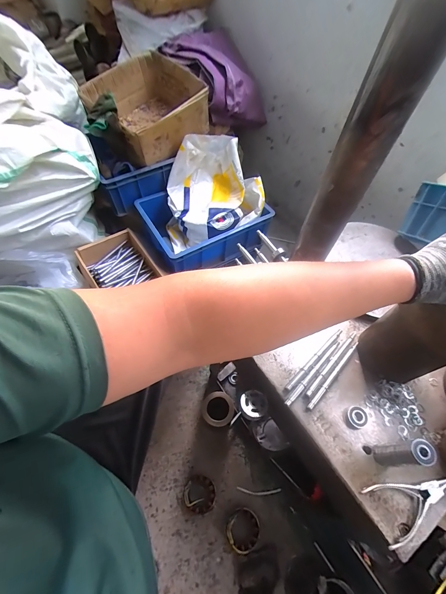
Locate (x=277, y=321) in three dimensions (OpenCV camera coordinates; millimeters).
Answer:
(50, 23, 255)

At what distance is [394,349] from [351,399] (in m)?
0.113

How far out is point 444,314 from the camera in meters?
0.333

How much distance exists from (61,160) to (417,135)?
1011 mm

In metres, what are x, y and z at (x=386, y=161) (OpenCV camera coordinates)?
(0.533, -0.441, 0.898)

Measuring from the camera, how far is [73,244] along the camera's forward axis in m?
0.879

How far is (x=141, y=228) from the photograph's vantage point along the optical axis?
1.137 m

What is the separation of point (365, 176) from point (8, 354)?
42.3 centimetres

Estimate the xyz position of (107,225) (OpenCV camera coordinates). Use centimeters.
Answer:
(-46.9, -28.9, 111.7)

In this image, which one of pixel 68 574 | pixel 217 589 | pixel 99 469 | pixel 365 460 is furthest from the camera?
pixel 217 589

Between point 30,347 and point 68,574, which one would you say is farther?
point 68,574

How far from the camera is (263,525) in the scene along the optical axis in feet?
2.364

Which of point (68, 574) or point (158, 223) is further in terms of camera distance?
point (158, 223)

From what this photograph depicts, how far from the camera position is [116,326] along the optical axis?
0.700ft

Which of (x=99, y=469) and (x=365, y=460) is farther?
(x=365, y=460)

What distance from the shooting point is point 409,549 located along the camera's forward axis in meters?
0.376

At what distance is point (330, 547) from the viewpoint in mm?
681

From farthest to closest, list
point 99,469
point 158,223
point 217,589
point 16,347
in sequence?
point 158,223, point 217,589, point 99,469, point 16,347

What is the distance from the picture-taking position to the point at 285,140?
3.863ft

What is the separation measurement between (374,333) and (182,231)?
0.696m

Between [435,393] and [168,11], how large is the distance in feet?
4.717

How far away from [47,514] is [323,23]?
122.0 centimetres

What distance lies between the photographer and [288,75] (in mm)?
996
